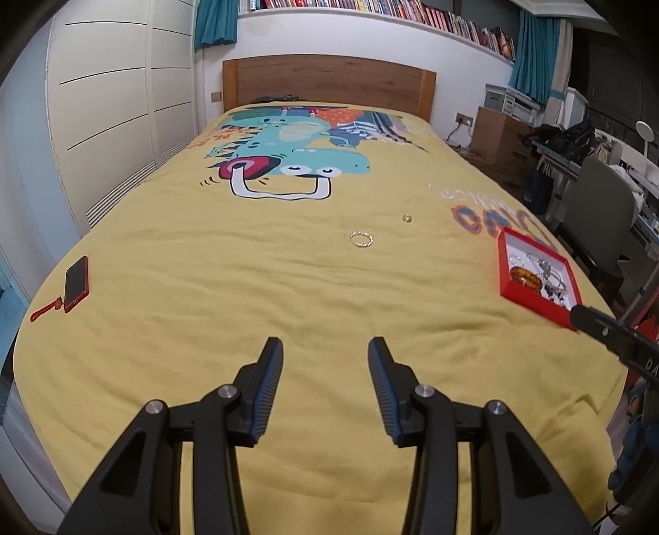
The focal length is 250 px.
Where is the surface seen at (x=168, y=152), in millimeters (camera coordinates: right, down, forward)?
(-1020, -804, 1254)

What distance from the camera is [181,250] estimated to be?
0.394 m

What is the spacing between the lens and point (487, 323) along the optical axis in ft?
1.004

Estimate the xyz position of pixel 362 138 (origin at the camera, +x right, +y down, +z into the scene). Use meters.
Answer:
(0.163, -0.633, 1.018)

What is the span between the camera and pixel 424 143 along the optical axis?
43.60 inches

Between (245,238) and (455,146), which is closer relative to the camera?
(245,238)

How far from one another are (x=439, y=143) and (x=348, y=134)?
53.8 centimetres

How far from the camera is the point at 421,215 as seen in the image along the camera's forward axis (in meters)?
0.497

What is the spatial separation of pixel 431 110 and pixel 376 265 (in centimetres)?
181.4

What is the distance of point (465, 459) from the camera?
0.178 m

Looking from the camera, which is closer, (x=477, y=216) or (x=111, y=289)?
(x=111, y=289)

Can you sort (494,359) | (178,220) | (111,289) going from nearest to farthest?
(494,359) < (111,289) < (178,220)

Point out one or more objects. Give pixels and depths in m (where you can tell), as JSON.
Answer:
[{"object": "thin gold bracelet", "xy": [361, 240]}, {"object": "yellow bedspread", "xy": [247, 288], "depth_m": 0.341}, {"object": "wooden headboard", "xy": [330, 80], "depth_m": 1.384}, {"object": "red phone", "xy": [76, 284]}, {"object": "red box", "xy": [505, 284], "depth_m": 0.345}]

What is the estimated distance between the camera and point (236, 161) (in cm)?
69.8

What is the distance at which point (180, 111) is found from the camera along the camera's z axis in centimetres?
126.2

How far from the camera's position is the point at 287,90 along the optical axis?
56.16 inches

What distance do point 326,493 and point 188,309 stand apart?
282mm

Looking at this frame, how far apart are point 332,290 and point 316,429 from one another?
184mm
